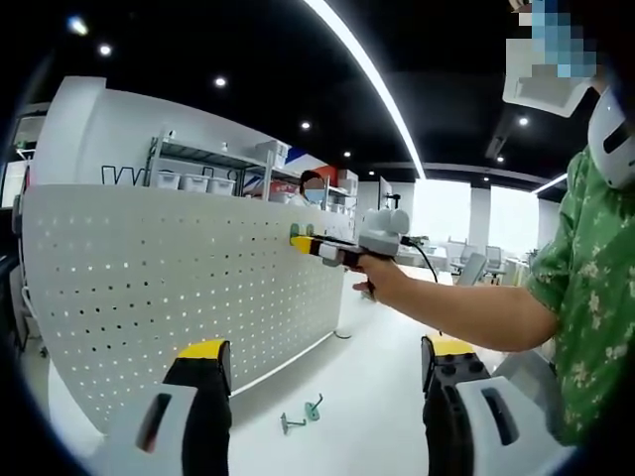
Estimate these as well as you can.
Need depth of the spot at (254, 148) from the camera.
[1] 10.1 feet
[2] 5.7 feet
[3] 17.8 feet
1
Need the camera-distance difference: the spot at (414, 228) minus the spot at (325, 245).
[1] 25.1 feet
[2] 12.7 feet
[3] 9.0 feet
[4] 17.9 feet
4
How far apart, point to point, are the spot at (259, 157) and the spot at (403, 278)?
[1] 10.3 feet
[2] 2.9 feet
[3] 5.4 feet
1
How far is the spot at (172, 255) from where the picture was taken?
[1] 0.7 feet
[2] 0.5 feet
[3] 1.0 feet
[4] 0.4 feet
1
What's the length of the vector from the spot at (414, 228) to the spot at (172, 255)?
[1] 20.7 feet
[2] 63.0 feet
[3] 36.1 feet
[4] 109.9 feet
1
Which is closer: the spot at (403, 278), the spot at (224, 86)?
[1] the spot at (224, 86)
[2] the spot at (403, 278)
2
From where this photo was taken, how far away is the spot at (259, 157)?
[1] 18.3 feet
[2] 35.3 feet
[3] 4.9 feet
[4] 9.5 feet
4
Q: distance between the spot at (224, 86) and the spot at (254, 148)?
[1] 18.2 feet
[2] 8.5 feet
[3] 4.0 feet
3
